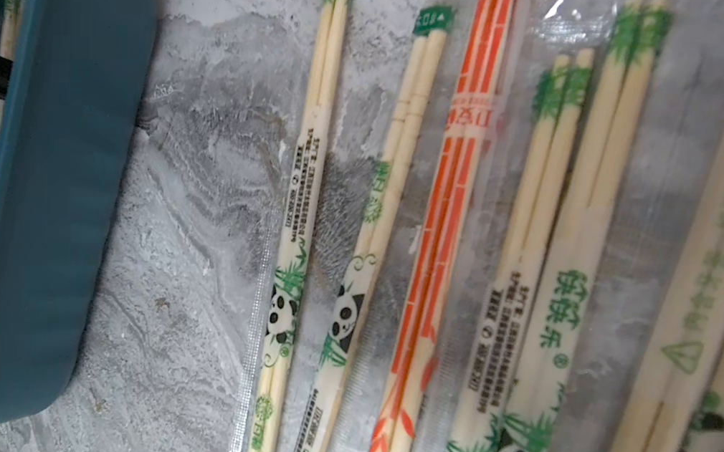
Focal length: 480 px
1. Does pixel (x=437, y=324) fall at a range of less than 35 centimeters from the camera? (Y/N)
Y
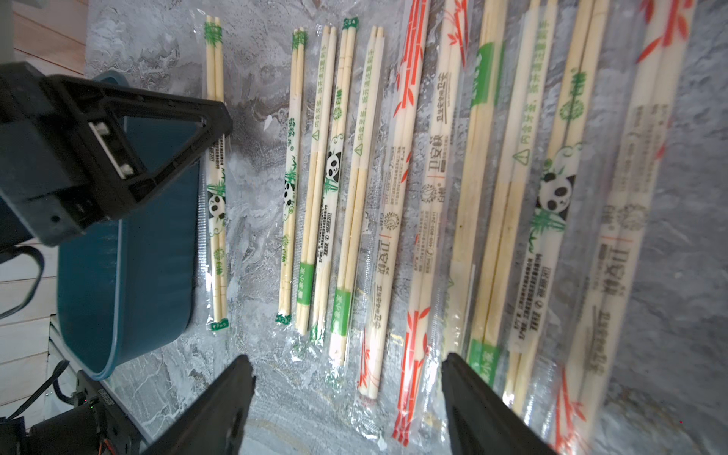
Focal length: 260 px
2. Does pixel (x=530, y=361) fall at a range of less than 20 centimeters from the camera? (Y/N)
Y
